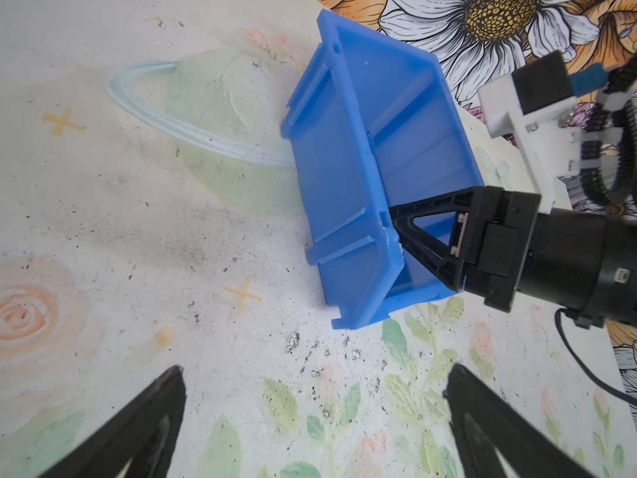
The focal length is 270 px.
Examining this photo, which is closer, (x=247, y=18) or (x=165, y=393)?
(x=165, y=393)

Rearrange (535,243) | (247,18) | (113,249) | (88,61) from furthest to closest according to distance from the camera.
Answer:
(247,18) > (88,61) > (113,249) > (535,243)

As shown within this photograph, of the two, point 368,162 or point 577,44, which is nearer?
point 368,162

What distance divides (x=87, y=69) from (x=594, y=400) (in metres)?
0.820

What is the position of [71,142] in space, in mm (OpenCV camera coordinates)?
(-189, -69, 202)

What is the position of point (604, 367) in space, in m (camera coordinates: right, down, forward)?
(0.553, 0.231, 0.527)

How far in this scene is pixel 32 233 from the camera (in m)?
0.178

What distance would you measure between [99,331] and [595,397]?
72.4 cm

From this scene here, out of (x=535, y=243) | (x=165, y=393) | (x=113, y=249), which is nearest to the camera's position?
(x=165, y=393)

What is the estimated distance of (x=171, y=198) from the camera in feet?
0.743

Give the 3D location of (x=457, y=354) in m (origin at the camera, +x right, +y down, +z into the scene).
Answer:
(0.174, 0.135, 0.341)

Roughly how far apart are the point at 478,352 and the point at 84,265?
43.3cm

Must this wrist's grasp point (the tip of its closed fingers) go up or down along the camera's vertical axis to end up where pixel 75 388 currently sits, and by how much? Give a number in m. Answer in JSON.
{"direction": "down", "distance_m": 0.039}

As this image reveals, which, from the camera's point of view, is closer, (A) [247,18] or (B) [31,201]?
(B) [31,201]

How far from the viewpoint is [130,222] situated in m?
0.207

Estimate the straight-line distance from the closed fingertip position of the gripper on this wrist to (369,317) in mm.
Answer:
121

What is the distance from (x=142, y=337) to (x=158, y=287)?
3.3cm

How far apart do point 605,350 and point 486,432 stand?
72.7 centimetres

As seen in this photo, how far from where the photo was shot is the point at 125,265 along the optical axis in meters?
0.199

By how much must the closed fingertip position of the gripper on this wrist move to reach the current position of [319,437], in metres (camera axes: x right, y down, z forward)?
(0.002, 0.109, 0.138)

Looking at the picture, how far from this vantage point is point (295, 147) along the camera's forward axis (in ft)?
0.975

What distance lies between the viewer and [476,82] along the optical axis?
516 mm

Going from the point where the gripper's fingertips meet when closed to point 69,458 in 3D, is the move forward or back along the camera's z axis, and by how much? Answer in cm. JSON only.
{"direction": "back", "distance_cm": 3.6}

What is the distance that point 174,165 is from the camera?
0.770 ft

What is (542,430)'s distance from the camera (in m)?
0.382

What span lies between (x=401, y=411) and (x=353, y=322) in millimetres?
133

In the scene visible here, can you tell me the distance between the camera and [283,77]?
0.326 m
